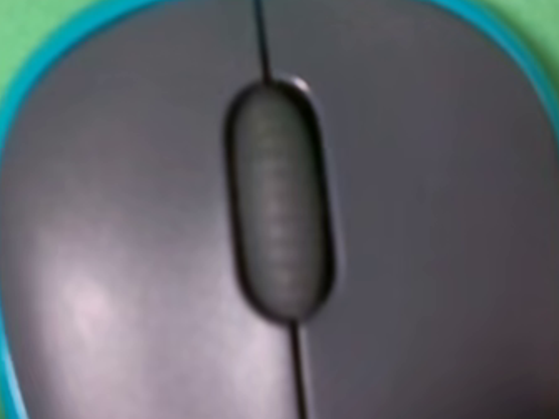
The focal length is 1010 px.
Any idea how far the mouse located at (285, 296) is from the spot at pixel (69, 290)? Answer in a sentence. It's about 1.8 cm.
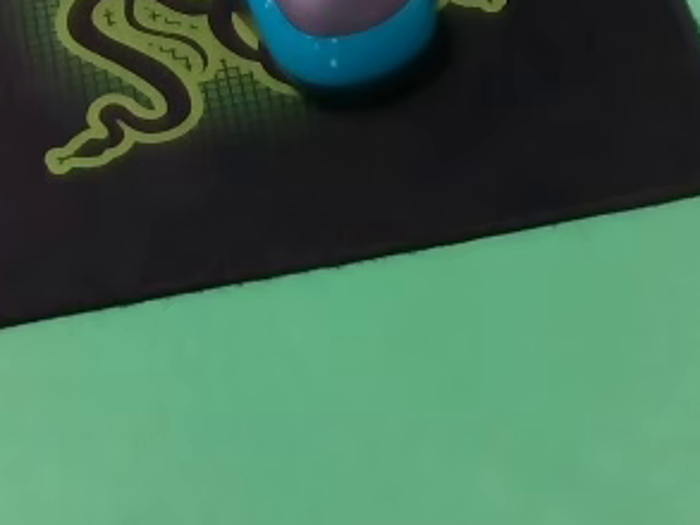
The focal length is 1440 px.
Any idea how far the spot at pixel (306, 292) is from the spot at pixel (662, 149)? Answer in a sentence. It's about 11.5 cm.
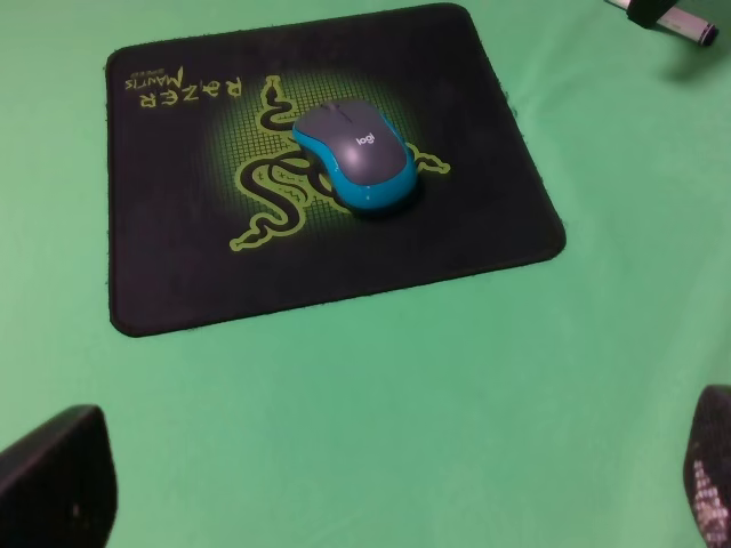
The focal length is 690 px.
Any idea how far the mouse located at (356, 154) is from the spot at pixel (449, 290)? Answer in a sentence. It's about 9.9 cm.
